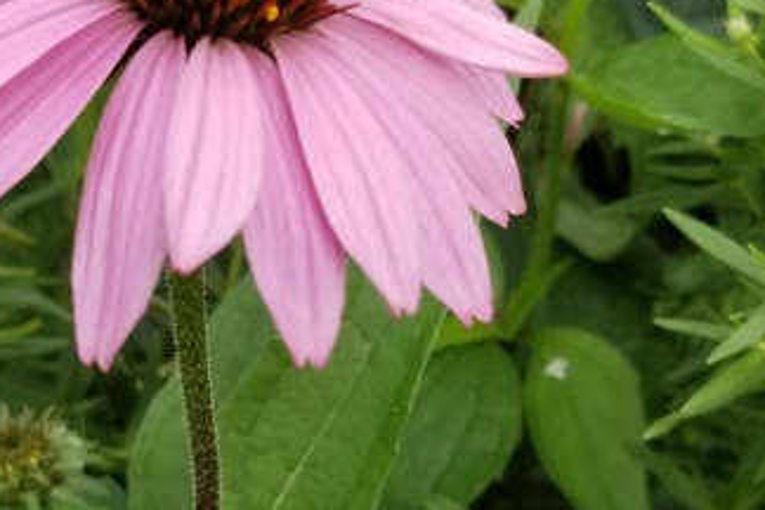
Which lies at a shorter distance from the camera: the broad green leaf @ [671, 90] or the flower head @ [204, 55]?

The nearer to the camera, of the broad green leaf @ [671, 90] and the flower head @ [204, 55], is the flower head.

Check which of the spot at [667, 116] and the spot at [452, 69] is farther from the camera.

Out of the spot at [667, 116] and the spot at [452, 69], the one further from the camera is the spot at [667, 116].

How far is the flower head @ [204, 55] to the broad green leaf @ [671, 90]? In meters, please.

The vector from the flower head @ [204, 55] to the broad green leaf @ [671, 90] has a length of 0.108 m.

Between the spot at [452, 69] and the drooping petal @ [126, 204], what's the distance? In meters, please.

Measured point to point, the spot at [452, 69] and the drooping petal @ [126, 204] are 0.047 m apart.

For this image, determine the depth of the drooping petal @ [126, 204]. In meters, please.

The drooping petal @ [126, 204] is at a depth of 0.260 m.

Which is the more faraway one, the spot at [641, 263] or the spot at [251, 142]?

Of the pair the spot at [641, 263] and the spot at [251, 142], the one farther out is the spot at [641, 263].

